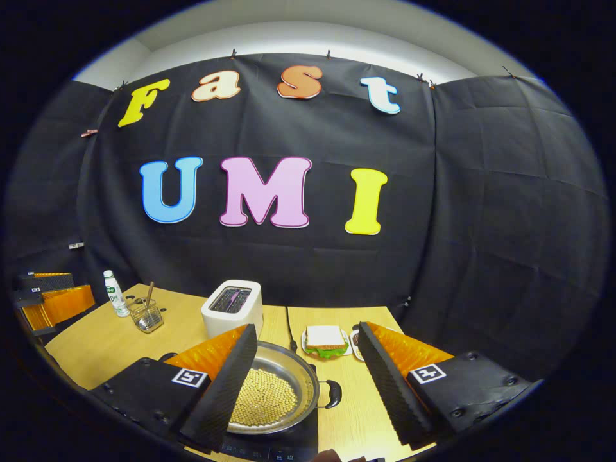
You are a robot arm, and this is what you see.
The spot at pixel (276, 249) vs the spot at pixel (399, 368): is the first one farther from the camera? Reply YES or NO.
YES

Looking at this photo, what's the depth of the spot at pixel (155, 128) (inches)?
About 26.0 inches

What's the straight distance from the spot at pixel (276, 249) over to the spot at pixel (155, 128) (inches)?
About 35.0 inches

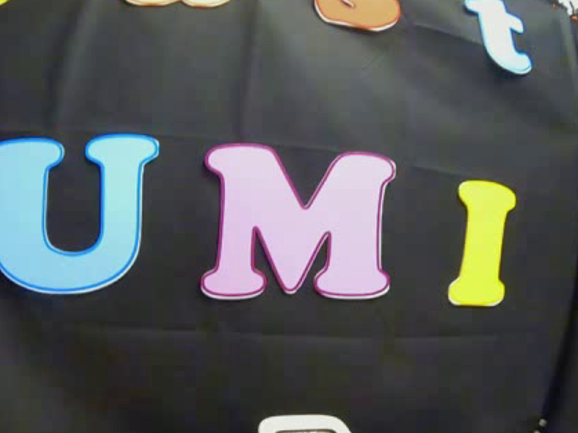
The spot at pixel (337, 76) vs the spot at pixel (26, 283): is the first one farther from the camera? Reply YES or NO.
YES

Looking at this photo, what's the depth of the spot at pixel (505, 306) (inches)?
About 34.3 inches

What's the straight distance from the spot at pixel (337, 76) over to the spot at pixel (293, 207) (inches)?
About 12.5 inches

